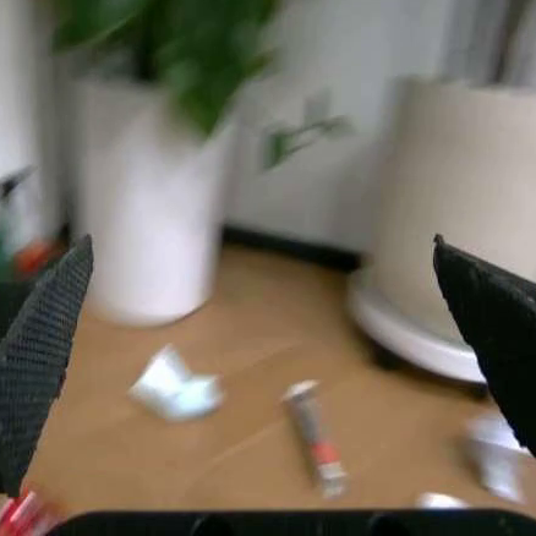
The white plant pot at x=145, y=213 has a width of 34.0 centimeters.
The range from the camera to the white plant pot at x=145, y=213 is 87.0 centimeters.
